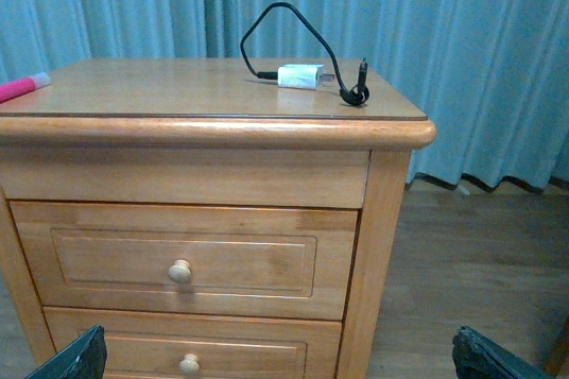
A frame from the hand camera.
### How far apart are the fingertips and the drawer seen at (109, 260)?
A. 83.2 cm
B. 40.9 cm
B

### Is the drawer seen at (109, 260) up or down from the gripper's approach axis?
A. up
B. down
B

